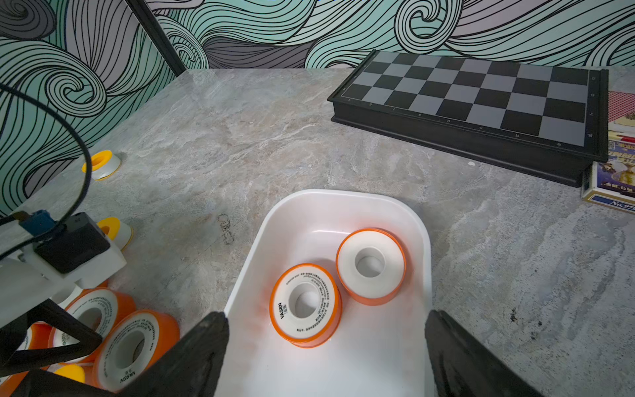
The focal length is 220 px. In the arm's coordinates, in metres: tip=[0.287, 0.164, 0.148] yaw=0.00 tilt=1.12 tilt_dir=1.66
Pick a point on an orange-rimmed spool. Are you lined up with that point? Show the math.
Orange-rimmed spool: at (305, 302)
Going straight down, the gripper lands at: (351, 353)
Offset right in the image ≈ -0.044 m
Offset up in the image ≈ 0.041 m
Image right, in the arm's axes = (cos(yaw), sin(yaw)) = (cos(0.00), sin(0.00)) = (1.000, 0.000)
Image up, in the arm's axes = (-sin(yaw), cos(yaw)) = (0.000, 1.000)
Move = offset right × image right + offset up × image up = -0.044 × (1.000, 0.000) + 0.041 × (0.000, 1.000) = (-0.044, 0.041) m
New position = tip + move = (0.287, 0.164) + (-0.044, 0.041) = (0.243, 0.205) m
Length of the move = √((-0.044)² + 0.041²) = 0.060 m
Lined up (within 0.02 m)? 0.060 ≥ 0.02, so no
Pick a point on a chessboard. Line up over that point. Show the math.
Chessboard: at (536, 106)
Going straight down, the gripper lands at: (351, 353)
Offset right in the image ≈ 0.267 m
Offset up in the image ≈ 0.251 m
Image right, in the arm's axes = (cos(yaw), sin(yaw)) = (cos(0.00), sin(0.00)) = (1.000, 0.000)
Image up, in the arm's axes = (-sin(yaw), cos(yaw)) = (0.000, 1.000)
Move = offset right × image right + offset up × image up = 0.267 × (1.000, 0.000) + 0.251 × (0.000, 1.000) = (0.267, 0.251) m
New position = tip + move = (0.287, 0.164) + (0.267, 0.251) = (0.554, 0.415) m
Length of the move = √(0.267² + 0.251²) = 0.366 m
Already lined up (within 0.02 m)? 0.366 ≥ 0.02, so no
